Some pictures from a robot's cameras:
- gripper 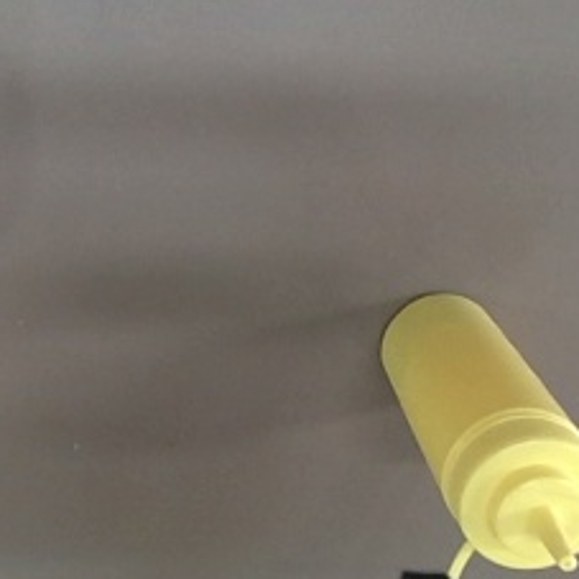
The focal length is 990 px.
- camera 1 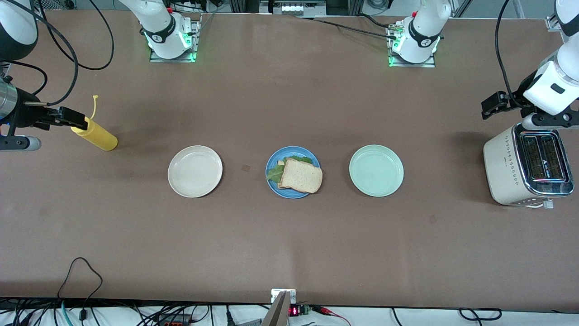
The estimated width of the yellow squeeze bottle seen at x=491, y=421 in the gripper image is 63 millimeters.
